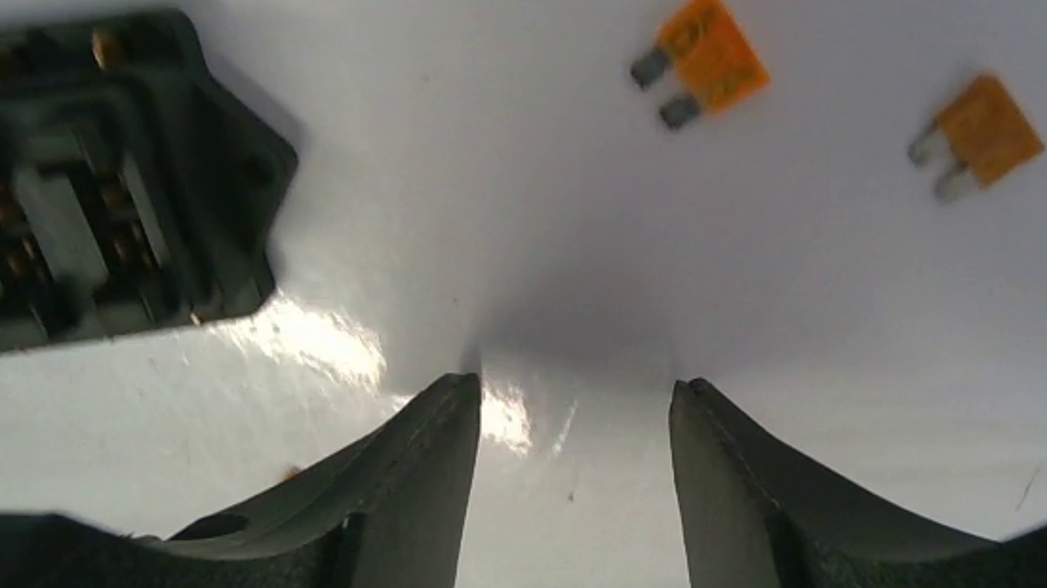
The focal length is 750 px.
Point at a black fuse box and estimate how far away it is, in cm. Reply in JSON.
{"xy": [132, 183], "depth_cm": 10.3}
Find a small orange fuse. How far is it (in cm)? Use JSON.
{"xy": [983, 130], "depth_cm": 13.7}
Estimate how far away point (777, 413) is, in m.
0.16
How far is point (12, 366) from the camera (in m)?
0.14
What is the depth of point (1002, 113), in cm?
13.6
